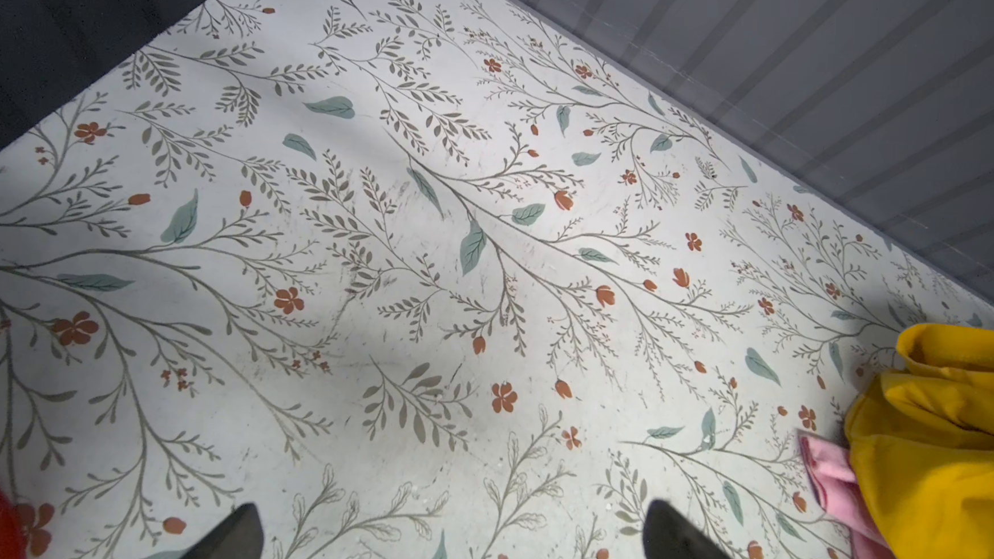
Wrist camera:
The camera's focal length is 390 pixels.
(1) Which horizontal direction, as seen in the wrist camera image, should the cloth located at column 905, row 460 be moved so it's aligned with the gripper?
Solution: Left.
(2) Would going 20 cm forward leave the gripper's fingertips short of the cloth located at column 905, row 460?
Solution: No.
